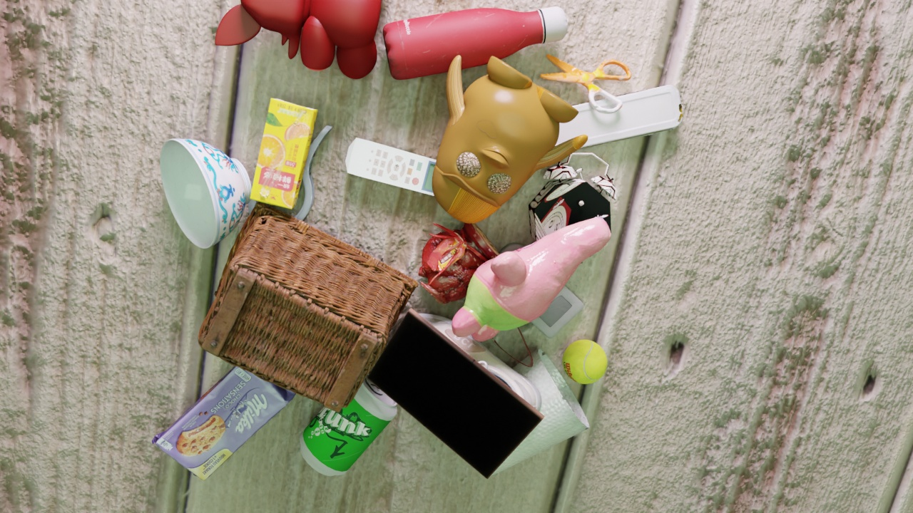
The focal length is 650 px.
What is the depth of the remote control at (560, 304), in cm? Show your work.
Edges: (502, 249), (572, 318)
True size across the line of sight ≈ 14.5 cm
Apparent size = √((572 − 502)² + (318 − 249)²) = 98 px
Depth = focal length × true size / apparent size = 650 × 14.5 / 98 = 96.2 cm
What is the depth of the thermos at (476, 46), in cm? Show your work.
Edges: (386, 54), (567, 21)
True size across the line of sight ≈ 24.1 cm
Apparent size = √((567 − 386)² + (54 − 21)²) = 184 px
Depth = focal length × true size / apparent size = 650 × 24.1 / 184 = 85.1 cm
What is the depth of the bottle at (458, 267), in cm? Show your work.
Edges: (477, 226), (426, 290)
True size across the line of sight ≈ 11.4 cm
Apparent size = √((477 − 426)² + (290 − 226)²) = 82 px
Depth = focal length × true size / apparent size = 650 × 11.4 / 82 = 90.4 cm
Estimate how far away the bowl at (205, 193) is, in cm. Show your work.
Edges: (201, 141), (201, 248)
True size across the line of sight ≈ 14.1 cm
Apparent size = 248 − 141 = 107 px
Depth = focal length × true size / apparent size = 650 × 14.1 / 107 = 85.7 cm
